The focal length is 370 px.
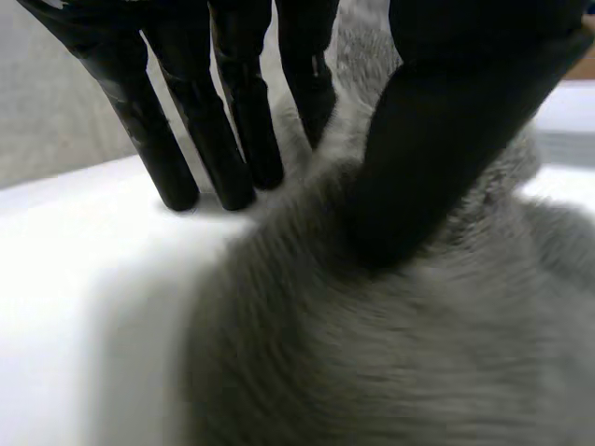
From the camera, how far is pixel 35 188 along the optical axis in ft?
1.388

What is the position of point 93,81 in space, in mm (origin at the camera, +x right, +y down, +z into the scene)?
(-269, -187, 482)

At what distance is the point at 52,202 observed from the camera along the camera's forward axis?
0.350 metres

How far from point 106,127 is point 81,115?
0.033 metres

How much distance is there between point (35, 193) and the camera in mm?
401

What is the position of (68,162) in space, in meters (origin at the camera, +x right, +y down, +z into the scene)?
(-0.306, -0.081, 0.488)

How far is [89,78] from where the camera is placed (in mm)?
477

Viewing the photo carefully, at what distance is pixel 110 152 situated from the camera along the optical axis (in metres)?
0.515

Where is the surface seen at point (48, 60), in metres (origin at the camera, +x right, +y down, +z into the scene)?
(-0.307, -0.201, 0.449)

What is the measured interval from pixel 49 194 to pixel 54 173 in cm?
11.8

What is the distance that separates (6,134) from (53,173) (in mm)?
65

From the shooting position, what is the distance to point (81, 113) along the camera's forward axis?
483mm

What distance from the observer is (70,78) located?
466 millimetres

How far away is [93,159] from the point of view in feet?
1.653

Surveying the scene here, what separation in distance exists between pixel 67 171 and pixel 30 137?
0.056 metres

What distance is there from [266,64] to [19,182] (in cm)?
40.1

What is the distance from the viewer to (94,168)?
484 millimetres
